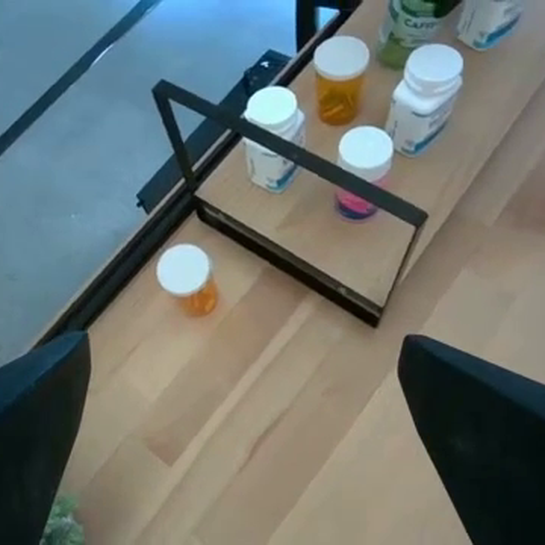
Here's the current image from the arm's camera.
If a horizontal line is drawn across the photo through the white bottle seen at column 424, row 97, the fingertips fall below it.
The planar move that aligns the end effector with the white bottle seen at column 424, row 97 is 16.3 cm to the right and 5.7 cm up.
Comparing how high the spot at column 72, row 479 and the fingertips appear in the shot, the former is lower.
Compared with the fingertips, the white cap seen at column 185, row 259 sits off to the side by 2.4 cm to the left.
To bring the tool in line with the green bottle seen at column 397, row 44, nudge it right.
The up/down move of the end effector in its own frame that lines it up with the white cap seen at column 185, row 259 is 7.1 cm down.
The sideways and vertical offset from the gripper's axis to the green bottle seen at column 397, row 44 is 17.1 cm to the right and 10.4 cm up.
